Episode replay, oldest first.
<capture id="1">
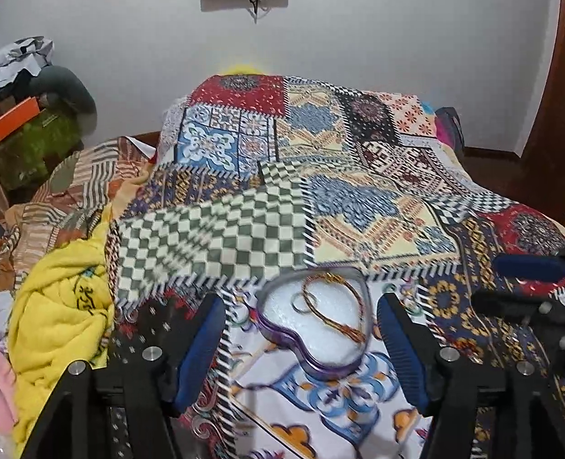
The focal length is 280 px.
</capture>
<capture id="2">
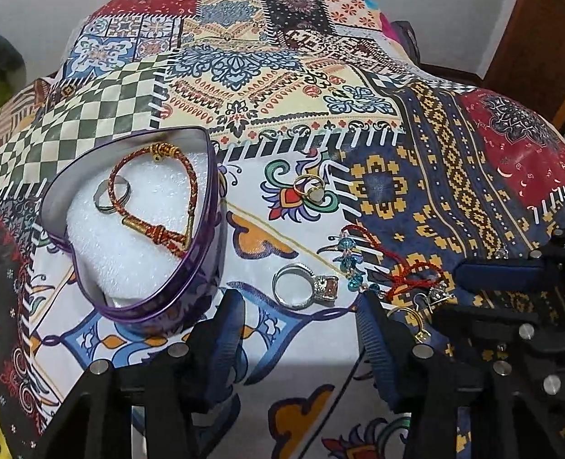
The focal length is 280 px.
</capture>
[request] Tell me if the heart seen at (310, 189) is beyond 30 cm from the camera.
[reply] no
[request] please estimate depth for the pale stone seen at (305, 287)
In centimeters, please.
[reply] 12.9
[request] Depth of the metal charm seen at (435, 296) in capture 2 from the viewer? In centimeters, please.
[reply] 12.8
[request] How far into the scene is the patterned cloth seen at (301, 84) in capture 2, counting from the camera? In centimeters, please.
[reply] 18.4
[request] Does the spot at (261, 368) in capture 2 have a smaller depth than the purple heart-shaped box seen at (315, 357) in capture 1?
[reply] yes
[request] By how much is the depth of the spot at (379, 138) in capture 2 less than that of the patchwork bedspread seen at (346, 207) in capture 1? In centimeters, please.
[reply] 14.9
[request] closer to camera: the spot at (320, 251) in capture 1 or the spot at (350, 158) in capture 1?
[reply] spot at (320, 251) in capture 1
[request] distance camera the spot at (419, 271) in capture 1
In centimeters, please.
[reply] 27.0
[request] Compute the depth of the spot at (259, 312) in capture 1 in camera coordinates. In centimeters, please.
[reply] 21.8
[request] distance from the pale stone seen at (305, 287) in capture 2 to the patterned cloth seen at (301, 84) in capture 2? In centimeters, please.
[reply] 14.3
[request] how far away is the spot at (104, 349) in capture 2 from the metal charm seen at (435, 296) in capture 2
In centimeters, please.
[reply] 16.5
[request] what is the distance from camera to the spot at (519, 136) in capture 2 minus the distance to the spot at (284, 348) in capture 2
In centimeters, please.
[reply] 7.2
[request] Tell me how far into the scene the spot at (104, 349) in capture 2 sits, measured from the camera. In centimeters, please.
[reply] 10.0
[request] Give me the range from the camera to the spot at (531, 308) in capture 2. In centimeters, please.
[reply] 12.5
